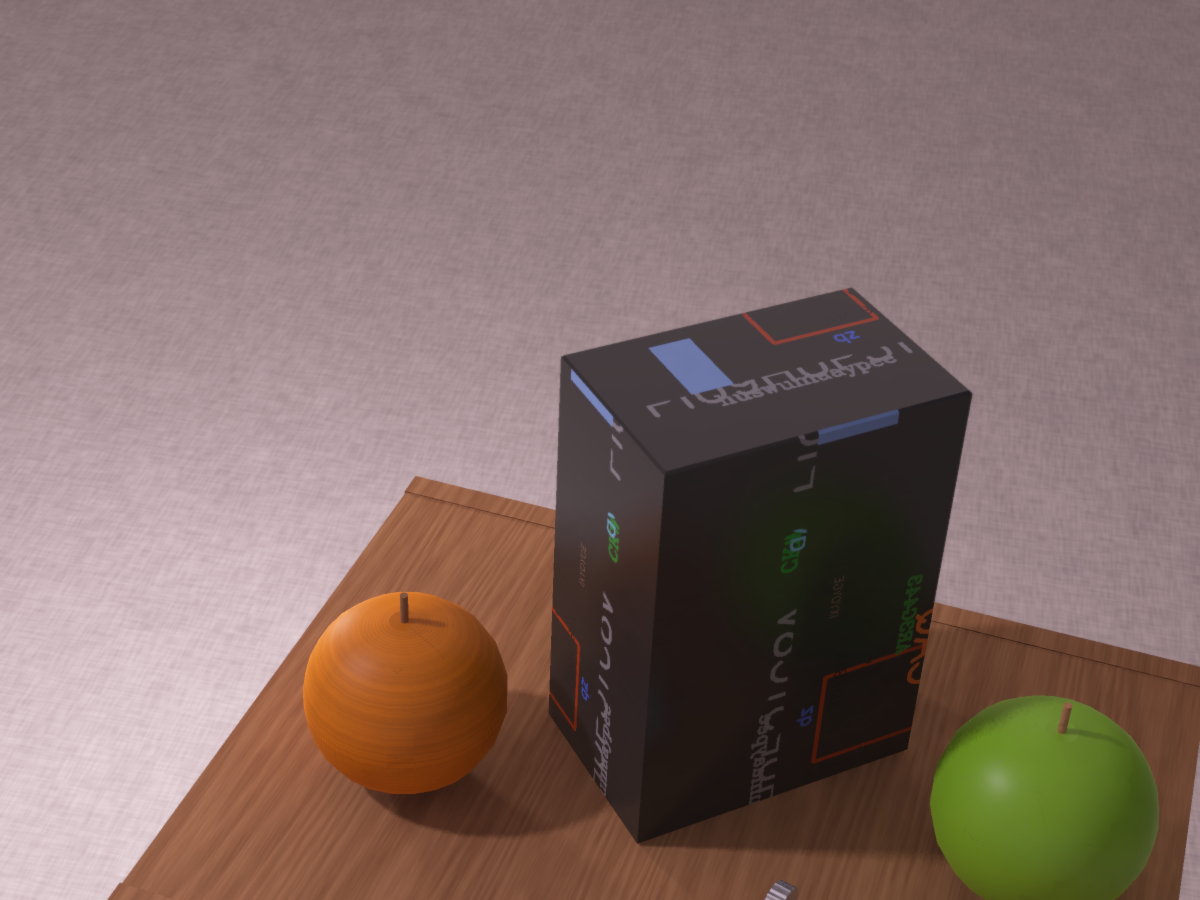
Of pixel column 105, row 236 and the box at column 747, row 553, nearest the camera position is the box at column 747, row 553.
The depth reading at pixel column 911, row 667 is 617 millimeters.
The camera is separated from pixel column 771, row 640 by 578 millimeters.
